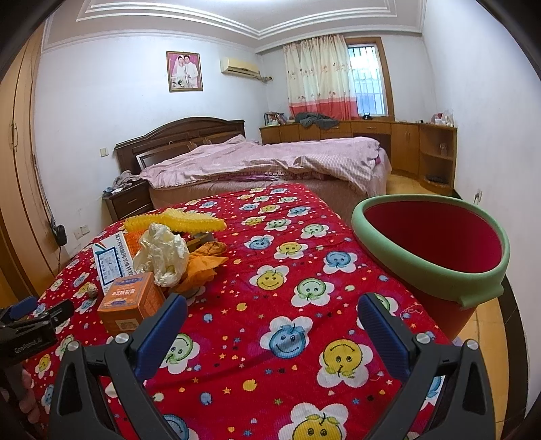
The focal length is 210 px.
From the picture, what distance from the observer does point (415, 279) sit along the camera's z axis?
0.505 ft

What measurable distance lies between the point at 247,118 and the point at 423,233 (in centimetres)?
357.9

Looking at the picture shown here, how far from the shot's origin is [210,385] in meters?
0.106

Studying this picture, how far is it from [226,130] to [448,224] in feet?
10.262

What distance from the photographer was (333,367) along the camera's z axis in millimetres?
109

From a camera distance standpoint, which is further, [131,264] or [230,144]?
[230,144]

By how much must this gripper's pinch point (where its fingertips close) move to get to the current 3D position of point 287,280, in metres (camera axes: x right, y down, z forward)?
(0.015, 0.006, 0.067)

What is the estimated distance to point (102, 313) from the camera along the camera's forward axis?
0.364ft

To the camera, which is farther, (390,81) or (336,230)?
(390,81)

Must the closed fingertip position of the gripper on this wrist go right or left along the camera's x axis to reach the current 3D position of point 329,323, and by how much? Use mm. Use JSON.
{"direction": "right", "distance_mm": 42}

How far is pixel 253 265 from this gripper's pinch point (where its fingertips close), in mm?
97

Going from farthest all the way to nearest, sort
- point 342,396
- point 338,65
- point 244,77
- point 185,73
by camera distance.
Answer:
point 244,77 → point 338,65 → point 185,73 → point 342,396

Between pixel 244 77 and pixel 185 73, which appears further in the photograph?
pixel 244 77

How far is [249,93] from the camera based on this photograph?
3.071m

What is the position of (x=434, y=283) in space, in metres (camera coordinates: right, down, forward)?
(0.146, 0.043, 0.140)

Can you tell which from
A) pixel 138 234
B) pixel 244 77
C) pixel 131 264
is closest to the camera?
pixel 131 264

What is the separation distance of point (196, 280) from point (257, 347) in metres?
0.082

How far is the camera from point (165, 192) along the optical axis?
61.03 inches

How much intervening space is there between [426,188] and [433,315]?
8.464 ft

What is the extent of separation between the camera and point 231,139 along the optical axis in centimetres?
272.6

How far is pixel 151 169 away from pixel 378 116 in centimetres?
334.6

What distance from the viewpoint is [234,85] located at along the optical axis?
276.0cm

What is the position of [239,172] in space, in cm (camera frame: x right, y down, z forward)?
(-18.3, -36.3, 114.5)

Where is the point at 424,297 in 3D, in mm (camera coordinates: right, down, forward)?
(144, 58, 151)

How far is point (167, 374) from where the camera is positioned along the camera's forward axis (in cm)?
11.2

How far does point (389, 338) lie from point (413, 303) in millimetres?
98

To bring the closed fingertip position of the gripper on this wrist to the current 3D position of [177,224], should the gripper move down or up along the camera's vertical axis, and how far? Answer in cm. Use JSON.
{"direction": "up", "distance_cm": 4.9}
